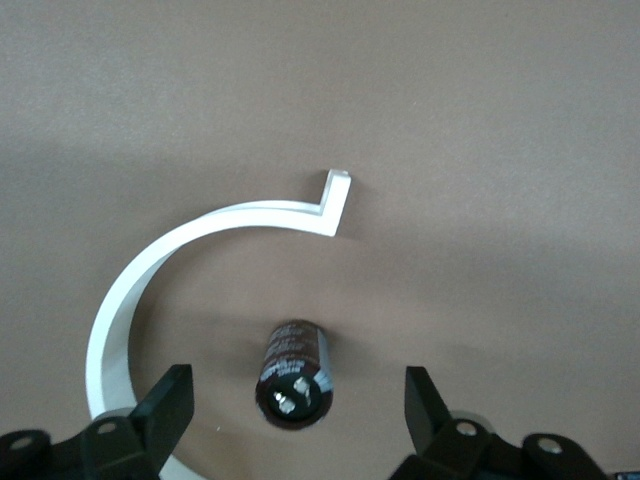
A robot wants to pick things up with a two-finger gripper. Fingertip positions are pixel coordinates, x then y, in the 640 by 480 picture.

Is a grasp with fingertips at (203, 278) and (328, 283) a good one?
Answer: No

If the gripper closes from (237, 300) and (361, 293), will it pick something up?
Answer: No

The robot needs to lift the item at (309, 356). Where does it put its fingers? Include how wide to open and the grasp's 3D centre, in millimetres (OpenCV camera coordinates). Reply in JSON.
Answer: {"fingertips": [[240, 357], [353, 364]], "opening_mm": 50, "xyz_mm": [-11, 52, 172]}

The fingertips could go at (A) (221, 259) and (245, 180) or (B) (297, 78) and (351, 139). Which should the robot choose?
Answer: A

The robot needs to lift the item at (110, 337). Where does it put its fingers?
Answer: [[152, 215], [201, 267]]

